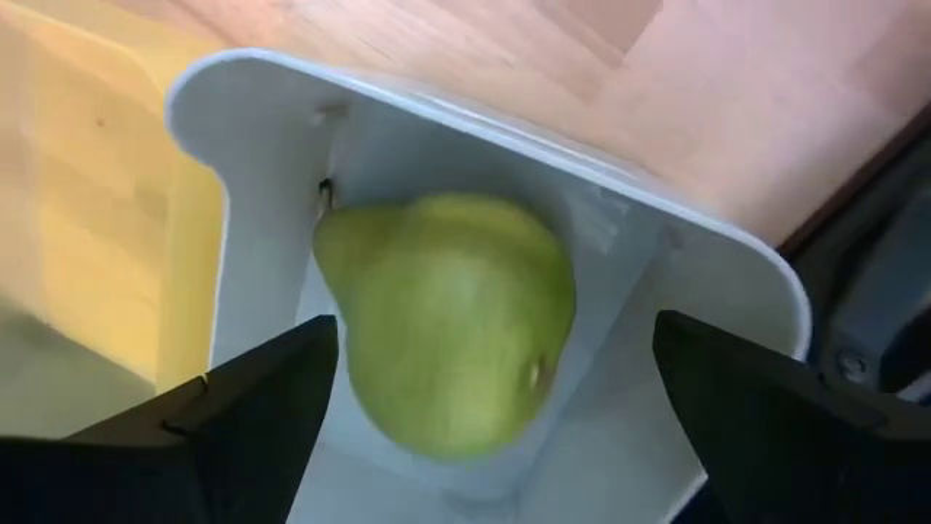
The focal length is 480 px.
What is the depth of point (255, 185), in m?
0.137
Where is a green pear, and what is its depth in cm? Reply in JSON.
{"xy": [444, 328], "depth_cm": 12.8}
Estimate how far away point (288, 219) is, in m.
0.166
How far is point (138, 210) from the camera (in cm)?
20.5
